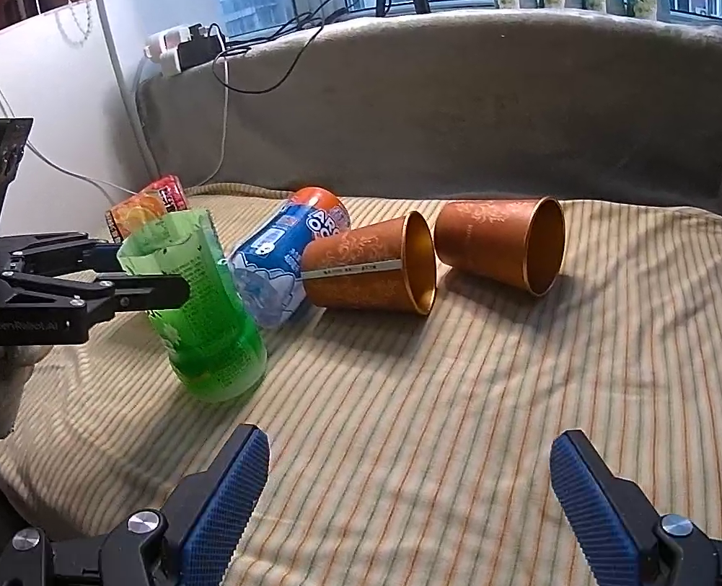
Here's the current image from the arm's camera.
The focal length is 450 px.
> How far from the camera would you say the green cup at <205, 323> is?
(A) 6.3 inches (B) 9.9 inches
(B)
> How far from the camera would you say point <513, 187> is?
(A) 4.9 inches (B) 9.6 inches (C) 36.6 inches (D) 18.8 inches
(D)
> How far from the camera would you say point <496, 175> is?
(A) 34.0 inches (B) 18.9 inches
(B)
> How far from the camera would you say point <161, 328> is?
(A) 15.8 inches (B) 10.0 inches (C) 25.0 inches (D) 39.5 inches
(B)
